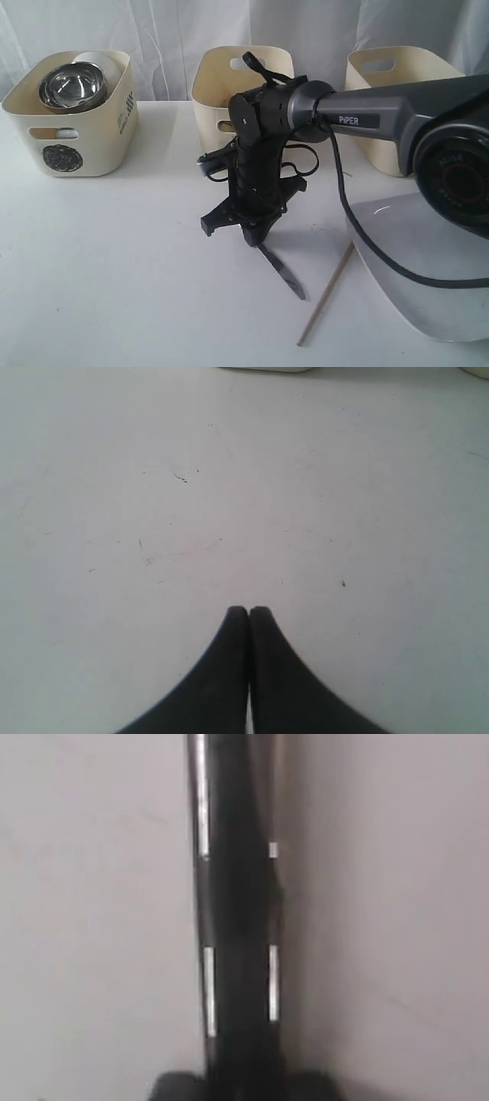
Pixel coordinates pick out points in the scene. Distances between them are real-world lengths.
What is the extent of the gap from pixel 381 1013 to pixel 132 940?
0.032m

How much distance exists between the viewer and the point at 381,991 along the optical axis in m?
0.114

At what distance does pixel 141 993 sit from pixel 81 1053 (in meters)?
0.011

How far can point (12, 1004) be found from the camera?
0.374 ft

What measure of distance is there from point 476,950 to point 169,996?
38mm

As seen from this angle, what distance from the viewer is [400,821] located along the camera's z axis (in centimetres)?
10.9

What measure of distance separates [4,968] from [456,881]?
0.056 m

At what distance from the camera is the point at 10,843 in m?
0.109

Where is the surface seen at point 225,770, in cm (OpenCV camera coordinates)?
(-0.2, -1.6, 10.2)

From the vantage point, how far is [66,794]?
108 millimetres

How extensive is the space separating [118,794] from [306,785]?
0.072ft

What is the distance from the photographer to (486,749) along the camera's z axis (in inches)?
4.22

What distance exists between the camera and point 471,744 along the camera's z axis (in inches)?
4.22

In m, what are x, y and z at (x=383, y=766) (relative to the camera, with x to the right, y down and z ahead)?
(0.016, -0.017, 0.108)

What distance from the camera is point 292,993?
114 millimetres

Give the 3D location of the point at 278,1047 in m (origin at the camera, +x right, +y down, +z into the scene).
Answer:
(0.004, 0.016, 0.110)

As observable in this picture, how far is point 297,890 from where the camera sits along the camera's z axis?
0.111 m
